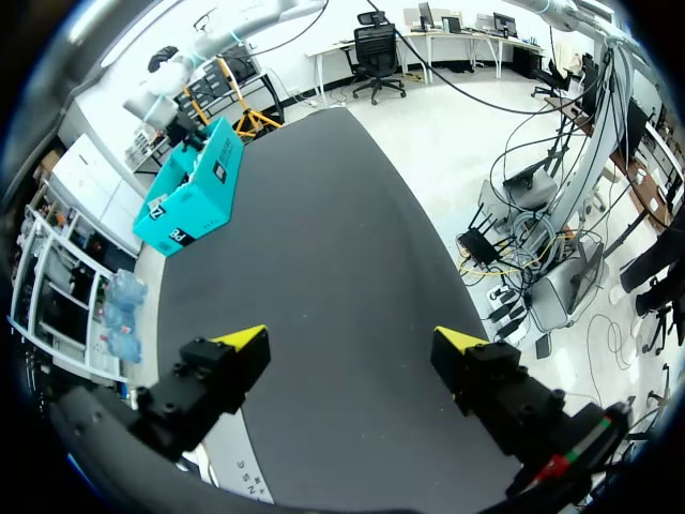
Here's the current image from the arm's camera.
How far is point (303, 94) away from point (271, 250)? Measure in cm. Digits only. 322.6
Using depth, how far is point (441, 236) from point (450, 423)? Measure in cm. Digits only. 95.3
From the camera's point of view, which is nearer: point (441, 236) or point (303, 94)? point (441, 236)
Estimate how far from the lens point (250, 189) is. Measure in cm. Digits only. 55.9
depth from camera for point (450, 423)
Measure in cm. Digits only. 21.6
